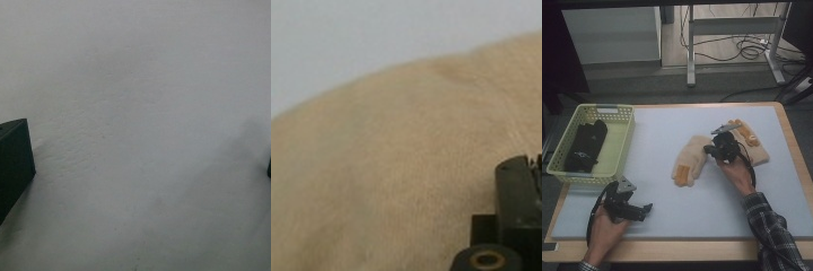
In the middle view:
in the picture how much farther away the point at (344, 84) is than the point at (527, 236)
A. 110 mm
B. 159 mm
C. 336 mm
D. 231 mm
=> A
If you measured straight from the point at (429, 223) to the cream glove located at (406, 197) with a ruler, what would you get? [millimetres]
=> 11 mm.
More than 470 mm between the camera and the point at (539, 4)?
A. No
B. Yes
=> A
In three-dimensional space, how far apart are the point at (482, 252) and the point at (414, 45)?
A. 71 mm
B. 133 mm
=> B
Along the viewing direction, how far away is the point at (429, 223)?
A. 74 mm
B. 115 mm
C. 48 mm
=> B
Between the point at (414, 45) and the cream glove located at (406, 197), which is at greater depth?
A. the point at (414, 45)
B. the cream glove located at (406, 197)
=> A
